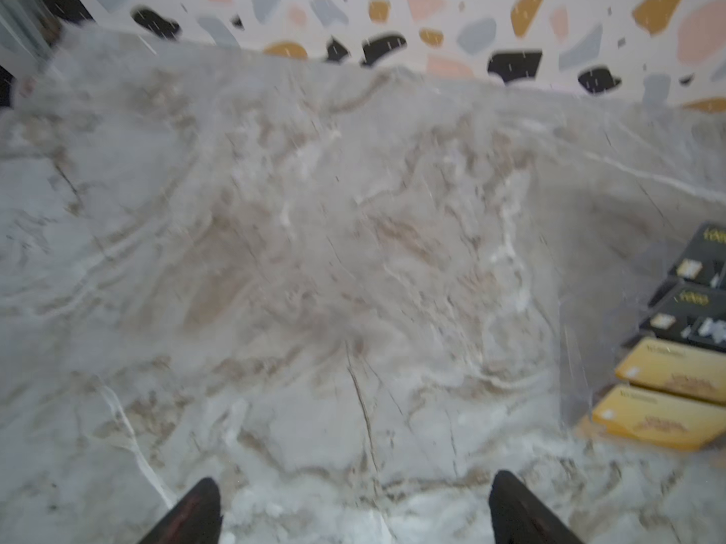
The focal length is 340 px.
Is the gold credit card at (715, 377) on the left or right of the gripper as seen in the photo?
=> Right
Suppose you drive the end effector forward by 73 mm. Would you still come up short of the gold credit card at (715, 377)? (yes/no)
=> Yes
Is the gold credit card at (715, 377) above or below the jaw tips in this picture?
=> Above
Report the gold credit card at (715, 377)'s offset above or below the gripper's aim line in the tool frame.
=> Down by 47 mm
